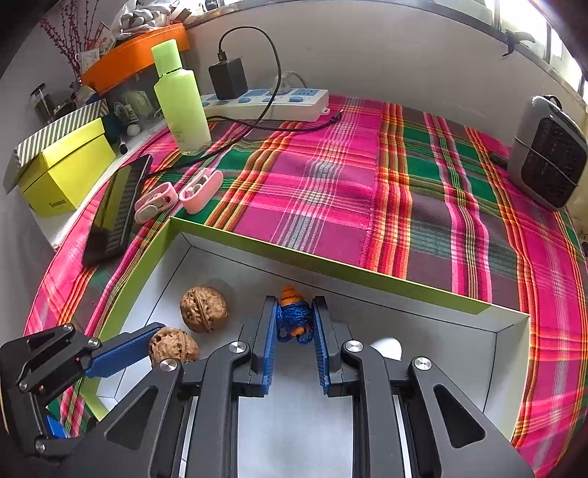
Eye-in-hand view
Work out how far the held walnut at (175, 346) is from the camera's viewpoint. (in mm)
It's roughly 97 mm from the lens.

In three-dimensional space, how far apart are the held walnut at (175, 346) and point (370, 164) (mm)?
Close to 216 mm.

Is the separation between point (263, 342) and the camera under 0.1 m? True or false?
true

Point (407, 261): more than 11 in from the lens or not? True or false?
false

